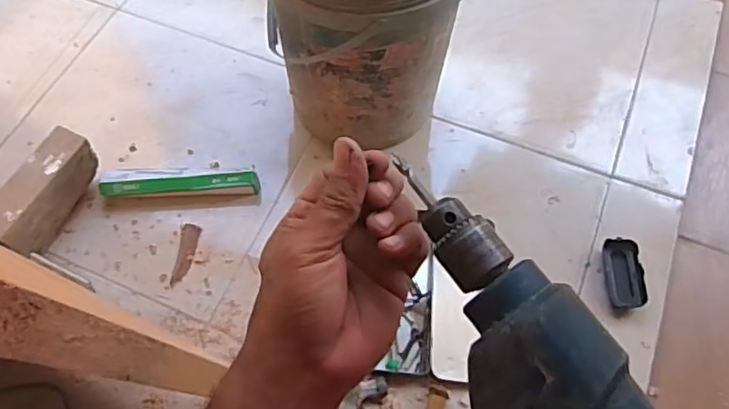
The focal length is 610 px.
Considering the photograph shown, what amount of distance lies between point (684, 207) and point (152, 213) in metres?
0.879

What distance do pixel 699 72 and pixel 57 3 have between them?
1.241 m

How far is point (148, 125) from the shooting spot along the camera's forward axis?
3.517 ft

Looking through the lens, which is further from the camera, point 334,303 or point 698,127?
point 698,127

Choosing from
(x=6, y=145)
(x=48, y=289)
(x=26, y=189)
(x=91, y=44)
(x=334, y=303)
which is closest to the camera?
(x=334, y=303)

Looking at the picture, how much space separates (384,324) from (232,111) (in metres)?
0.809

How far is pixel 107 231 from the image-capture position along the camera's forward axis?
0.971m

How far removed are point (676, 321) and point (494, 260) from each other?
76.8 cm

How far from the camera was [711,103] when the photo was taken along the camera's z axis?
115.1cm

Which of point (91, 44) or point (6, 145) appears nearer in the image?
point (6, 145)

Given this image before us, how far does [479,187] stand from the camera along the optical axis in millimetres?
1026

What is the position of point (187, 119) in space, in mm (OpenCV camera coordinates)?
(-316, -151, 1076)

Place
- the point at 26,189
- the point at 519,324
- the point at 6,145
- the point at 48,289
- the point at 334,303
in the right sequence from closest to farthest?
the point at 519,324 → the point at 334,303 → the point at 48,289 → the point at 26,189 → the point at 6,145

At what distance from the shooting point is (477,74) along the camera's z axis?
1151 millimetres

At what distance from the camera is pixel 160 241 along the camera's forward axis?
3.166 ft

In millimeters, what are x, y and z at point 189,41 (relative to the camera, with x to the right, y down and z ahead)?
(-340, -318, 1169)

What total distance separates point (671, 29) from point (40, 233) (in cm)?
118.4

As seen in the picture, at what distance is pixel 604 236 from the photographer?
980 millimetres

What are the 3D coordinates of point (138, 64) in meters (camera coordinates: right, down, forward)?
(-0.428, -0.264, 1.132)

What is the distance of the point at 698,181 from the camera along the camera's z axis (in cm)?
108.6

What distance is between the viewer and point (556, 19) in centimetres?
121.8

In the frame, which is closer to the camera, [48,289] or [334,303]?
[334,303]

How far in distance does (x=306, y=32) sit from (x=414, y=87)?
0.201 metres
